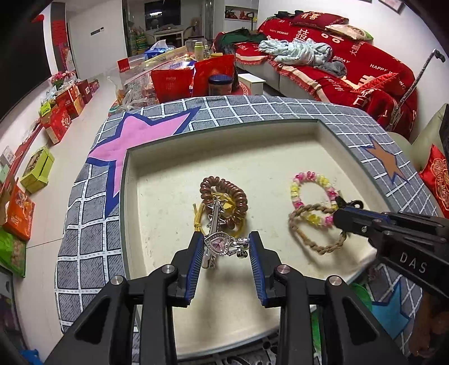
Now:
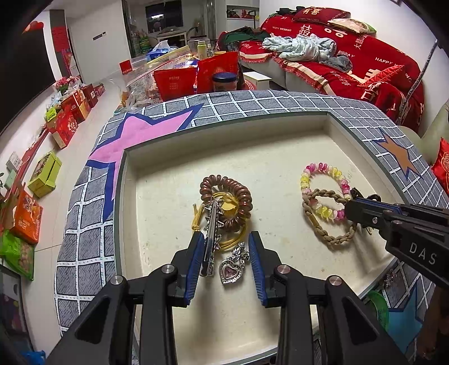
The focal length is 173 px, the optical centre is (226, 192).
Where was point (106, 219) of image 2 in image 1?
[108, 215]
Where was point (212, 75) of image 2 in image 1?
[208, 77]
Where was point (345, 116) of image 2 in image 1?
[335, 123]
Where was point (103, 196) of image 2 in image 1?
[104, 193]
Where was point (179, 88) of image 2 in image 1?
[175, 89]
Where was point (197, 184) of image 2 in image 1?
[196, 182]
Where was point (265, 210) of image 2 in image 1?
[257, 210]
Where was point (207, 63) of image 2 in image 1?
[204, 65]
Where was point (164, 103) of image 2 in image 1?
[162, 104]
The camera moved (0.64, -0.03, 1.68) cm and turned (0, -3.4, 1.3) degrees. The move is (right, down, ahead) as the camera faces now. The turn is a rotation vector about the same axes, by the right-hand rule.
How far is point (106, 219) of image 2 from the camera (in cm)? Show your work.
In image 1: (108, 215)
Lens distortion: too large to triangulate
Depth by eye ≈ 15.4 cm
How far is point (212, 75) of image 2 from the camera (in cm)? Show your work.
In image 1: (208, 77)
Lens distortion: too large to triangulate
Depth by eye ≈ 54.1 cm
